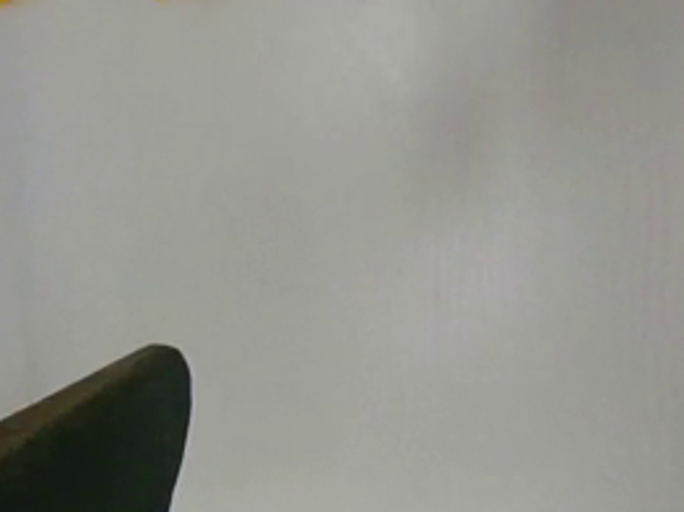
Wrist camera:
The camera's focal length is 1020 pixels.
farther from lens, the spot at pixel [464, 92] or the spot at pixel [146, 53]:
the spot at pixel [146, 53]
farther from lens, the spot at pixel [214, 266] or the spot at pixel [604, 224]:
the spot at pixel [214, 266]
farther from lens, the spot at pixel [74, 461] or the spot at pixel [440, 424]:
the spot at pixel [440, 424]
distance between the spot at pixel [214, 266] and the spot at pixel [74, 461]:
0.30 metres
